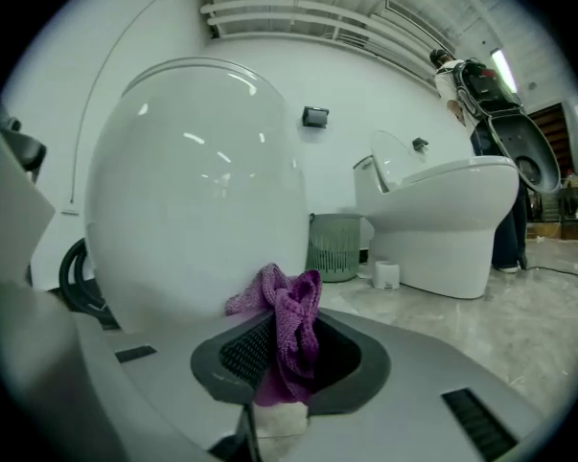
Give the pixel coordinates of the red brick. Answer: I can't see the red brick here.
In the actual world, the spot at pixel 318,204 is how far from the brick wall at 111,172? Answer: I can't find the brick wall in this picture.
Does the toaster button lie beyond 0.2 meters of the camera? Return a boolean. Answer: I don't see the toaster button anywhere in the frame.
